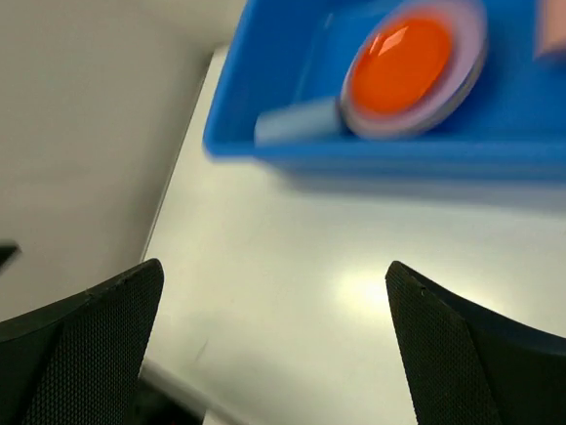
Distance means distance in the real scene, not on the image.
From point x=174, y=228, how far is point x=516, y=289?
Answer:
626 mm
depth from camera for point x=442, y=214
Answer:
460 mm
Which is further off, point x=295, y=172 or point x=111, y=101?
Answer:
point x=111, y=101
depth from camera for point x=516, y=289
Answer:
387 mm
How far away does point x=4, y=304 sit from the point where this was shot?
Answer:
705 mm
Does point x=507, y=297 lie beyond 230 mm of the camera?
Answer:
yep
Distance from camera to point x=174, y=228: does it exceed 500 mm?
Answer:
yep
Next, the distance between point x=295, y=172 and point x=4, y=304.
Answer:
589 mm
